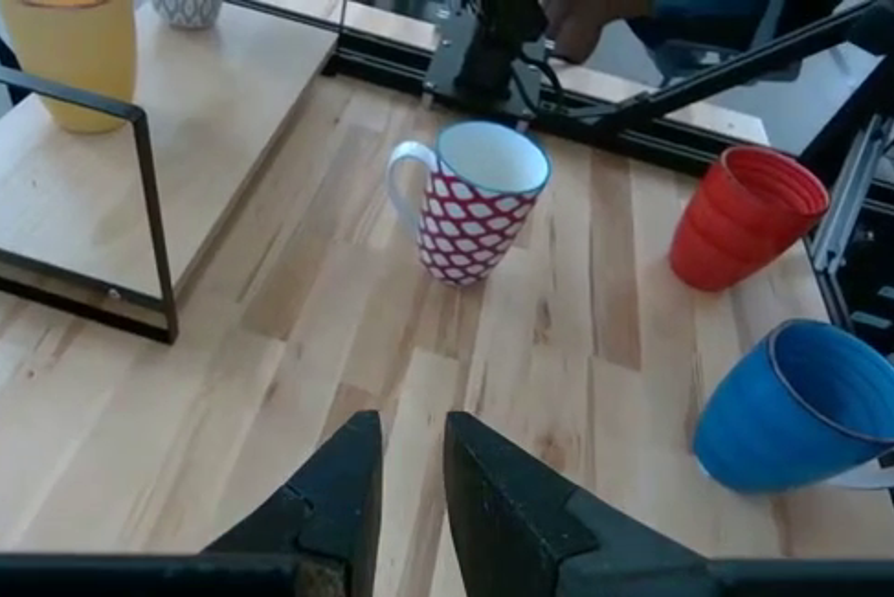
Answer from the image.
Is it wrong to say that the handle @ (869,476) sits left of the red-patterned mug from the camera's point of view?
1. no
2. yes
2
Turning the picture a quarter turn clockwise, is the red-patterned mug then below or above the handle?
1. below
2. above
2
